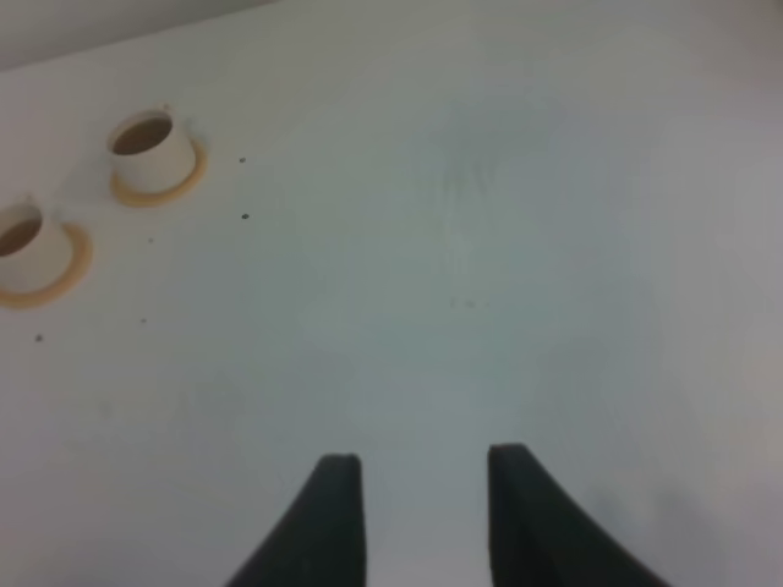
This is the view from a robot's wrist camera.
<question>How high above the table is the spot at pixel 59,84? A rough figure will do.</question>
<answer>Its height is 0 mm.</answer>
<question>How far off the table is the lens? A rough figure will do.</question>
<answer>The camera is at 283 mm.</answer>
